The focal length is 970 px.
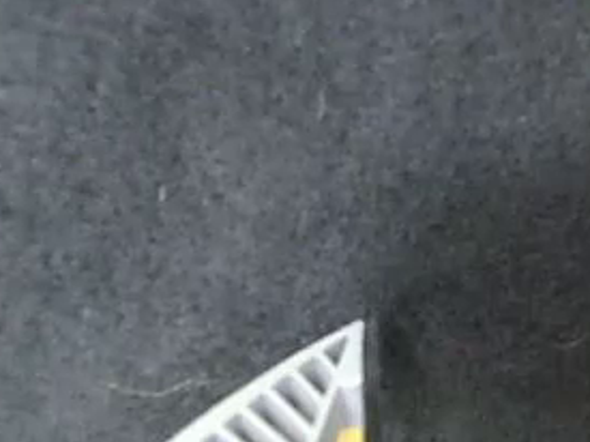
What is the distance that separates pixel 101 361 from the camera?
5.13 inches

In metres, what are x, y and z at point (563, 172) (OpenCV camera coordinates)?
(0.032, -0.006, 0.114)

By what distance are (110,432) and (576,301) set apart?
6.3cm

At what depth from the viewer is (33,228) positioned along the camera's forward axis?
12.5cm

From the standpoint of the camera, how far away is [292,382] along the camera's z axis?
112 mm

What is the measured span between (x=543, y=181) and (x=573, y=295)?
15 mm

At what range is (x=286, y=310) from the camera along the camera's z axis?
4.91 inches

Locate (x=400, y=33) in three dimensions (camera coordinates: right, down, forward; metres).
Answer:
(0.012, -0.022, 0.112)

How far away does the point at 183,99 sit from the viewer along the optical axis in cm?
11.8

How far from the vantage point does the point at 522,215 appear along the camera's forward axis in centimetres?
11.7

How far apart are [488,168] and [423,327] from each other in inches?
0.88

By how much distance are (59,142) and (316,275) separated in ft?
0.113

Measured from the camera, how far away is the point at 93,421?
0.133m

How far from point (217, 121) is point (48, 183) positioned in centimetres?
2.2

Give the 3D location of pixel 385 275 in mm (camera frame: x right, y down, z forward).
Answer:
(11, 7, 121)

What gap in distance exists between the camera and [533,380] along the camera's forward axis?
12.4cm

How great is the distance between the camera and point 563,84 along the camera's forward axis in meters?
0.111
